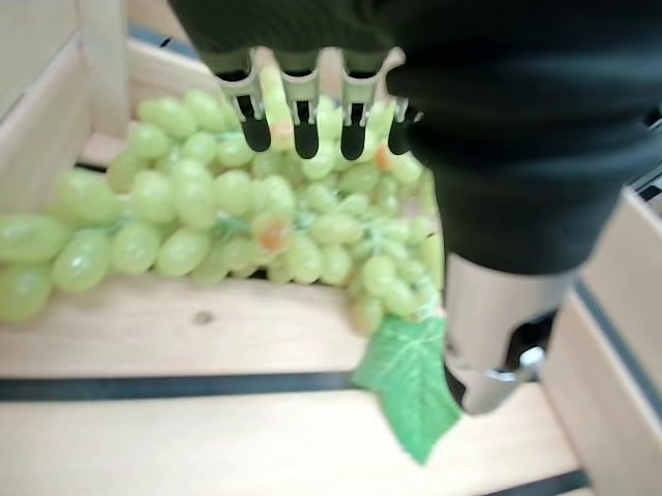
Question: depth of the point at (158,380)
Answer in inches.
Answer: about 6.8 inches

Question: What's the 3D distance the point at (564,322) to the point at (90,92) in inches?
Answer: about 14.7 inches

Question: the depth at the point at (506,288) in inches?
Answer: about 2.6 inches

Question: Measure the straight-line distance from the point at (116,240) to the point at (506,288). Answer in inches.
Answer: about 6.9 inches

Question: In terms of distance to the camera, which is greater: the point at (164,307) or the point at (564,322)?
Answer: the point at (564,322)

